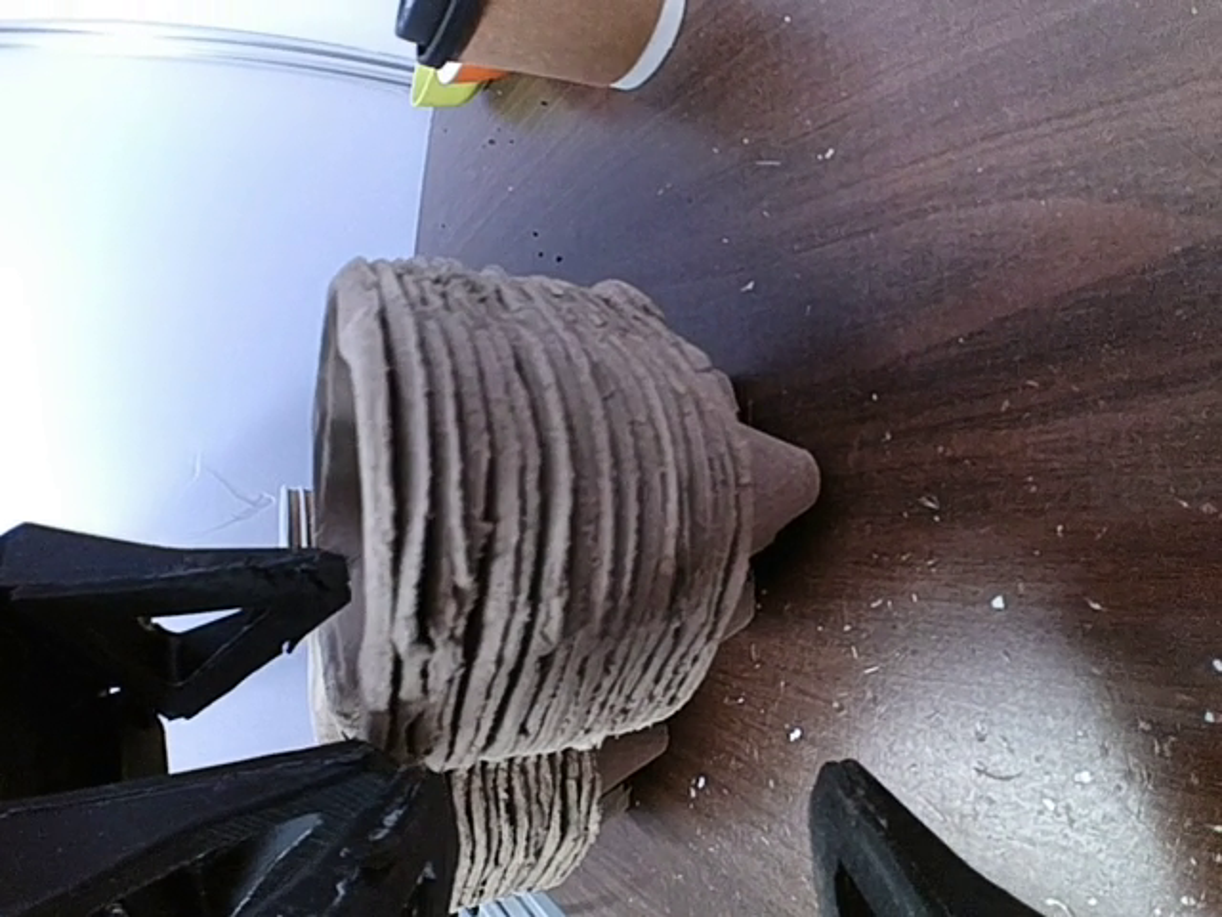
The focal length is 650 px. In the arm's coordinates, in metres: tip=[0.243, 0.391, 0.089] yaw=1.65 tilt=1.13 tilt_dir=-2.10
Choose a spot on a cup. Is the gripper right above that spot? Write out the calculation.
Cup: pixel (596, 42)
Where the gripper would land: (924, 709)
Gap right in the image ≈ -0.088 m
Gap up in the image ≈ 0.232 m
Image right, in the arm's axes = (cos(yaw), sin(yaw)) = (cos(1.65), sin(1.65)) = (-0.079, 0.997)
Image up, in the arm's axes = (-sin(yaw), cos(yaw)) = (-0.997, -0.079)
Move = gap right × image right + gap up × image up = -0.088 × (-0.079, 0.997) + 0.232 × (-0.997, -0.079) = (-0.224, -0.106) m
Target = tip + move = (0.243, 0.391) + (-0.224, -0.106) = (0.019, 0.285) m
Length of the move = √((-0.224)² + (-0.106)²) = 0.248 m
Lined up (within 0.02 m)? 0.248 ≥ 0.02, so no
